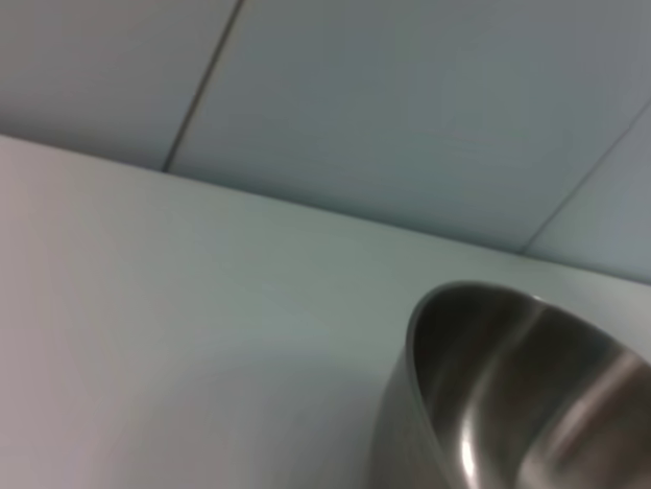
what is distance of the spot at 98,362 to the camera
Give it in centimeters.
28.2
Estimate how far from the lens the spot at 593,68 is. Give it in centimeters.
52.6
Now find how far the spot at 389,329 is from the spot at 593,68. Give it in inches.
11.4
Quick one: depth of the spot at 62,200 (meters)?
0.355
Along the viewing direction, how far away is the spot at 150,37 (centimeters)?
38.6
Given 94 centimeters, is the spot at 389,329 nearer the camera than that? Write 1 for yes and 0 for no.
1
